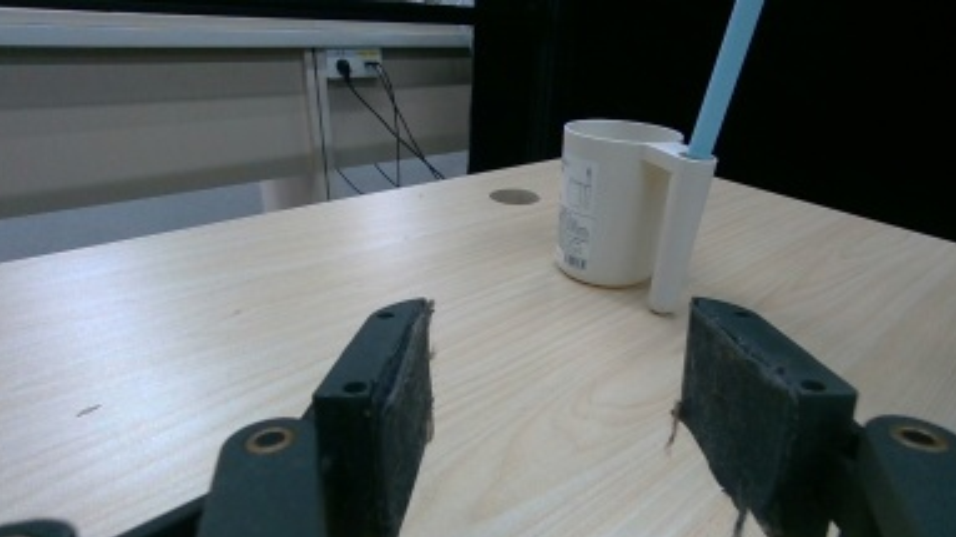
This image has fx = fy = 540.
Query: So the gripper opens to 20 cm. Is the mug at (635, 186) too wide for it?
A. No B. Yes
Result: A
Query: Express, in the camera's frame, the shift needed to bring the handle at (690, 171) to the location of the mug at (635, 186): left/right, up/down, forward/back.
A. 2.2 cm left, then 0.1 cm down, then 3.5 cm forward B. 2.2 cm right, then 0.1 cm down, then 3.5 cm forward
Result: A
